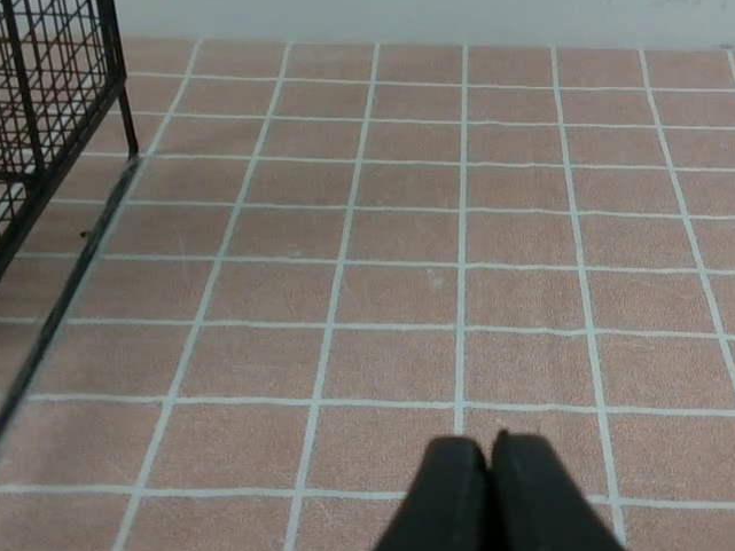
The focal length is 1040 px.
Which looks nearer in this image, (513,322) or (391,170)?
(513,322)

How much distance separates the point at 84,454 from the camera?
326mm

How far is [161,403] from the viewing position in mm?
343

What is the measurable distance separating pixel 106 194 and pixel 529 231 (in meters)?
0.18

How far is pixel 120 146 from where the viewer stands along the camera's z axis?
48.1cm

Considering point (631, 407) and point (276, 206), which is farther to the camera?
point (276, 206)

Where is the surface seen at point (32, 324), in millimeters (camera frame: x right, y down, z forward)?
(-117, 17, 378)

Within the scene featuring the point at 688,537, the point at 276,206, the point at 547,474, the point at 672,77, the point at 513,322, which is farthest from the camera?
the point at 672,77

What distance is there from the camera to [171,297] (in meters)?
0.39

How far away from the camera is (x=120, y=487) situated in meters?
0.32

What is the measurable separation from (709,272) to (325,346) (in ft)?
0.49

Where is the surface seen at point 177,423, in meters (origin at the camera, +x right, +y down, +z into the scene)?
(-0.060, 0.046, 0.336)

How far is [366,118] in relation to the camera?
0.50 metres

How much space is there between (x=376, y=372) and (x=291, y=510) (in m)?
0.06

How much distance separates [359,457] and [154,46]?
12.83 inches

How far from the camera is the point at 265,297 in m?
0.39

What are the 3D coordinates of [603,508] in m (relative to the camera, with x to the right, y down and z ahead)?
(0.068, 0.067, 0.299)

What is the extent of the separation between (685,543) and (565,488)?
208 millimetres

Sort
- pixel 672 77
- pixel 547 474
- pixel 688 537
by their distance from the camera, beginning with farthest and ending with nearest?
pixel 672 77 → pixel 688 537 → pixel 547 474

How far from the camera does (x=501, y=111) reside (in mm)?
499

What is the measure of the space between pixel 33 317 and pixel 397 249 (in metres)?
0.13

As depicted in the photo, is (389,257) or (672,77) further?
(672,77)

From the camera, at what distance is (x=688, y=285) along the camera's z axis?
0.38m
